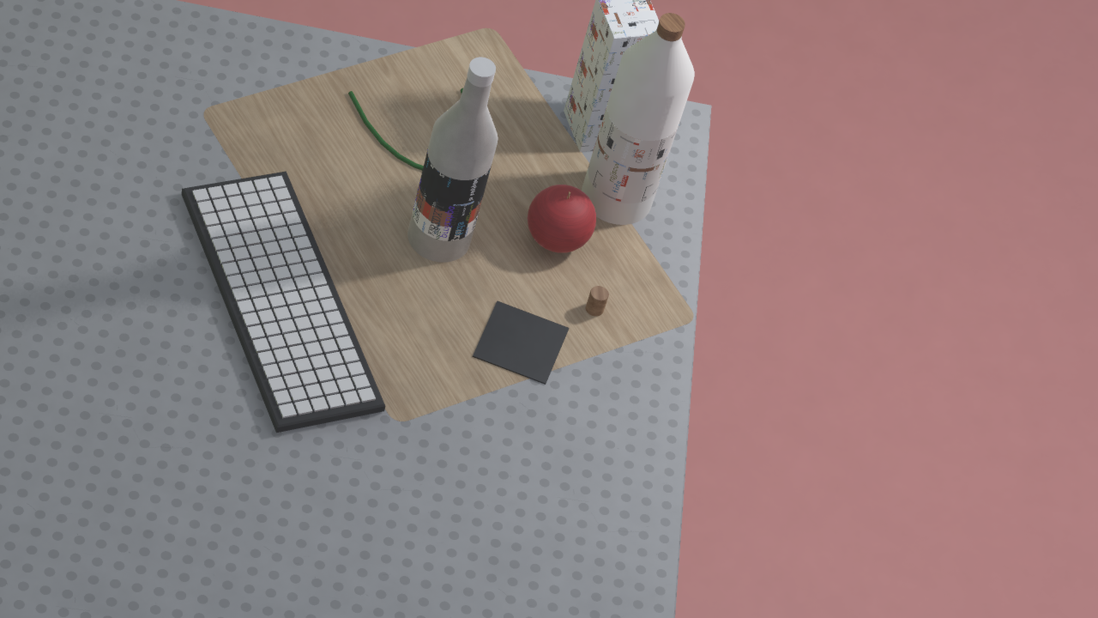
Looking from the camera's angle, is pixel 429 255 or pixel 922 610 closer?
pixel 429 255

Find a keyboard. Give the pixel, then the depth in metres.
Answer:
(282, 301), 3.642 metres

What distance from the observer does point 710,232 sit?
4927 millimetres

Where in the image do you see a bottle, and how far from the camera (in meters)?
[455, 171], 3.620 meters

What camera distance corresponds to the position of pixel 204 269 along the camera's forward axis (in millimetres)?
3672

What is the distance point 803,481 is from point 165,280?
1.33 m

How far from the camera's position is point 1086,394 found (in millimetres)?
4867

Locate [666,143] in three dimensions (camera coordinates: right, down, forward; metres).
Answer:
(0.140, -0.196, 3.742)

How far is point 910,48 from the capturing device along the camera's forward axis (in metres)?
5.27

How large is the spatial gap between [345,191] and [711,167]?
132.8cm

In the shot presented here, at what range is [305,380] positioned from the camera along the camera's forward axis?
3.58m

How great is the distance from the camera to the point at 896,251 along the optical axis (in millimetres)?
4976

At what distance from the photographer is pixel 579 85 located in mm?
3872

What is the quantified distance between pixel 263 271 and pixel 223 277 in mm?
48

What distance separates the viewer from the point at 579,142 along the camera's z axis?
153.38 inches

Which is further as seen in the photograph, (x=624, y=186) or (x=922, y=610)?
(x=922, y=610)

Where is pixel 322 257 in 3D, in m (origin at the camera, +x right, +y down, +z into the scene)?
(-0.266, -0.060, 3.698)

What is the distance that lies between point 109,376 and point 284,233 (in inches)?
11.49

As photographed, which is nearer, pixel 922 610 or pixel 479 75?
pixel 479 75
